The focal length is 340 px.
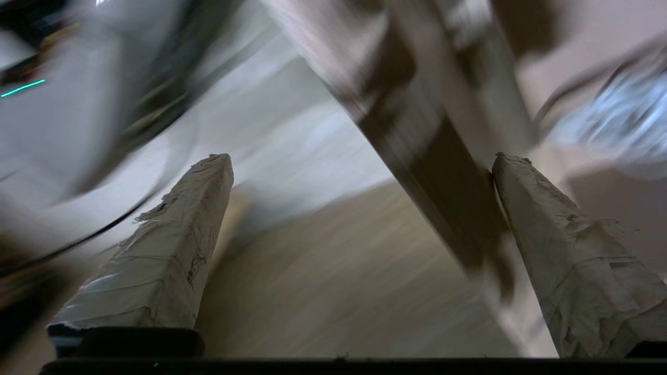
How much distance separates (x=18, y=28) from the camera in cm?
44.2

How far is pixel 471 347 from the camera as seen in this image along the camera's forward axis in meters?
0.395

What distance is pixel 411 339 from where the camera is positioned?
453 millimetres

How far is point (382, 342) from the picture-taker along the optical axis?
19.03 inches
